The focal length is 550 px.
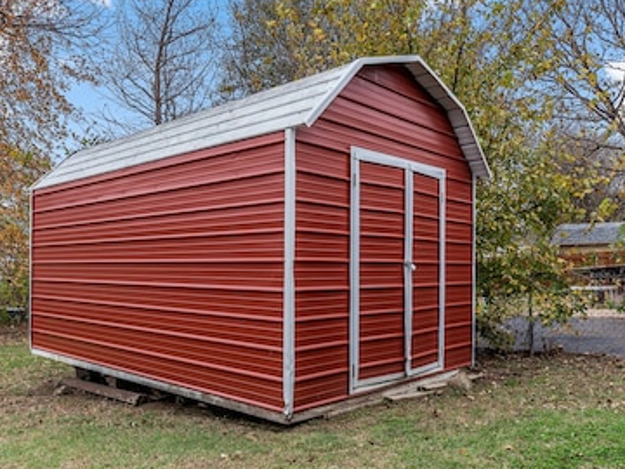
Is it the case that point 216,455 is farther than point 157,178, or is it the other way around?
point 157,178

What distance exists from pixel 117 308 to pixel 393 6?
212 inches

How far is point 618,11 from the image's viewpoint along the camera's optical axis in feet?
48.6

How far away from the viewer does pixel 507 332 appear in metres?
7.97

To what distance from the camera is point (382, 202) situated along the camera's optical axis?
525 centimetres

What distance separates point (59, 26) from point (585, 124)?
537 inches

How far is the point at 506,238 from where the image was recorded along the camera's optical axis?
24.6ft

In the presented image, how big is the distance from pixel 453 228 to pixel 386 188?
1.47 m

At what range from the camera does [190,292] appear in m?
5.07

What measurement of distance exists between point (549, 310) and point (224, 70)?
12.0 m

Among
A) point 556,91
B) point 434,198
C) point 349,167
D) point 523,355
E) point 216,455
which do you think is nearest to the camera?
point 216,455

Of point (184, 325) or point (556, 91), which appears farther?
point (556, 91)

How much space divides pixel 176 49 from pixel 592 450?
1503cm

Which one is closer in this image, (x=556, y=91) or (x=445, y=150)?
(x=445, y=150)

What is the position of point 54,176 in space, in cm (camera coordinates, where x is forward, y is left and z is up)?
(724, 344, 76)

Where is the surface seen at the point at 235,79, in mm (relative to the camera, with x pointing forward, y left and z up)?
(16111, 2254, 4433)

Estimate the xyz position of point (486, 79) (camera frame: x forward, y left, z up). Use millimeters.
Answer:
(7756, -2344, 2080)

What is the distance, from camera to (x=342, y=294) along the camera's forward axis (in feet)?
15.6

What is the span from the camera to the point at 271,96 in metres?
5.17

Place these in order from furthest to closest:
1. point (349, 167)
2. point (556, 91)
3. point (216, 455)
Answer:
point (556, 91) → point (349, 167) → point (216, 455)

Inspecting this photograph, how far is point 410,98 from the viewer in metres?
5.76

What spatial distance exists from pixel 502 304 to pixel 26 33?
11.6m

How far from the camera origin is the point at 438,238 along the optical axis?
609cm
